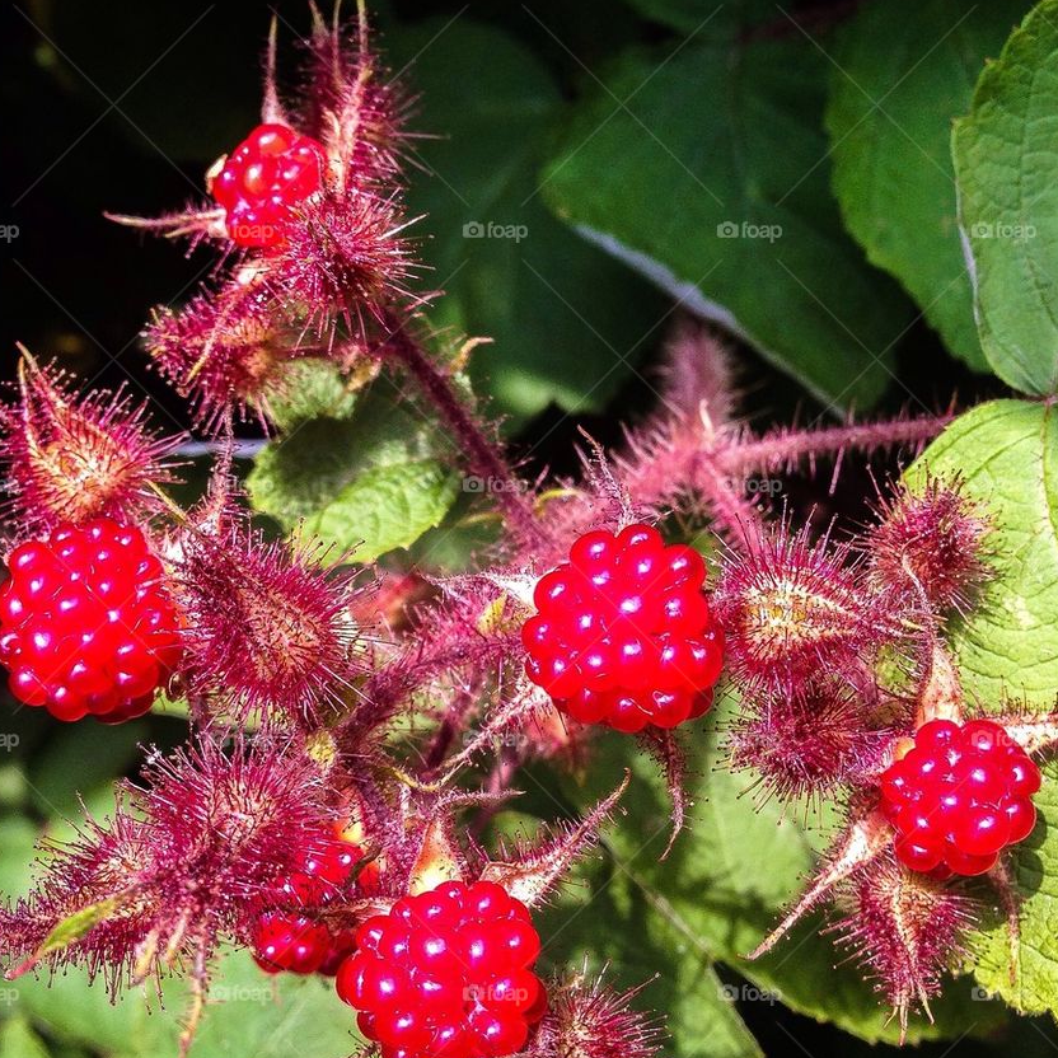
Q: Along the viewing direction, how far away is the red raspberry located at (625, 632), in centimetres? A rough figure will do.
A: 10
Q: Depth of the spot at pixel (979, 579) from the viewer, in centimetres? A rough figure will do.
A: 12
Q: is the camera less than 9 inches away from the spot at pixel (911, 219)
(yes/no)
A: Yes.
